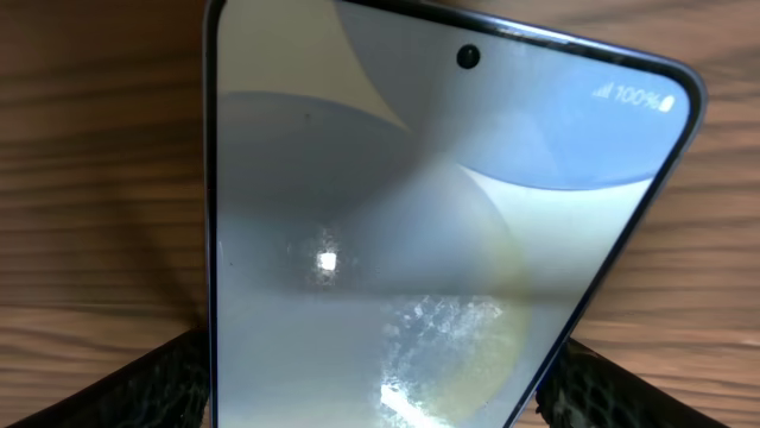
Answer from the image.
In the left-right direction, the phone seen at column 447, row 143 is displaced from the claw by 1.2 cm right.
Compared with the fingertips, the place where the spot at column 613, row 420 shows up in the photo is lower.
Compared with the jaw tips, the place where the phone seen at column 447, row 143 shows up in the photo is higher.
